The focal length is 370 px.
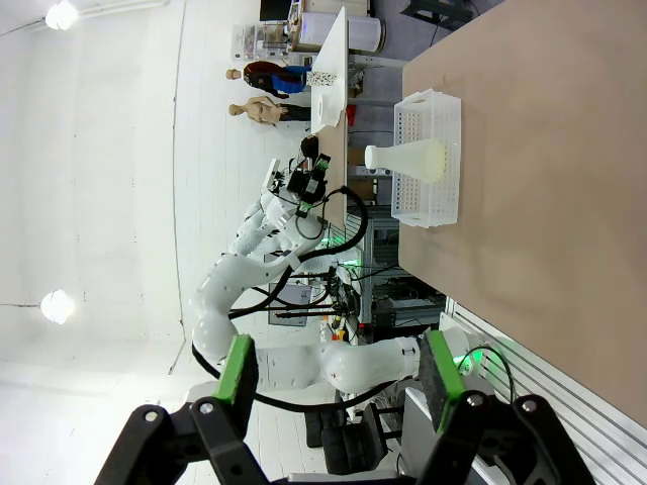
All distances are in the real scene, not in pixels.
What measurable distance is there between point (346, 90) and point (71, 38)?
16.778 feet

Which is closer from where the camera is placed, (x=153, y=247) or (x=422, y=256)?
(x=422, y=256)

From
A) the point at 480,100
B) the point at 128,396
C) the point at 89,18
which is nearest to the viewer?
the point at 480,100

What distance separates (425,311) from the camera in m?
2.184

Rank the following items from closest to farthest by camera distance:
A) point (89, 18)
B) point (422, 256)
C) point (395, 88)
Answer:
point (422, 256)
point (395, 88)
point (89, 18)

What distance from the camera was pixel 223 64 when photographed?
447.2cm

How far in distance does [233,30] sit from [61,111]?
2.778m

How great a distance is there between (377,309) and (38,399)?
13.134 ft

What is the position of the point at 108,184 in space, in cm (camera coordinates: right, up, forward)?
(-299.9, 87.9, 442.0)

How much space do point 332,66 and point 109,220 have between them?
4050 millimetres

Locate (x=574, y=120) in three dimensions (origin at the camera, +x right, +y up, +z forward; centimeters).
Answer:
(34.5, 17.6, 40.2)

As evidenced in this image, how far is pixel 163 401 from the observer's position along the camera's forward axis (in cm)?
354.0

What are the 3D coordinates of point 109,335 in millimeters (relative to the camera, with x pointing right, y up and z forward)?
(-3218, -1318, 4714)

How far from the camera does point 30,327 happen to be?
438.9 cm

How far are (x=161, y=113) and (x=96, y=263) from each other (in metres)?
2.300

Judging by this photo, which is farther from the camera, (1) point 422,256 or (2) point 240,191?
(2) point 240,191

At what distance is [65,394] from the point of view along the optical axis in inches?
129.06

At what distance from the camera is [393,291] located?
2447 millimetres

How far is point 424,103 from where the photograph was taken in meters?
0.768

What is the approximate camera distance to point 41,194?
4.201 meters

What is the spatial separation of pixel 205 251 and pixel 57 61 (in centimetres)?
383.1

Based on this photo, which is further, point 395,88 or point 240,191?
point 240,191

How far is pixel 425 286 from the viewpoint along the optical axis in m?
2.431
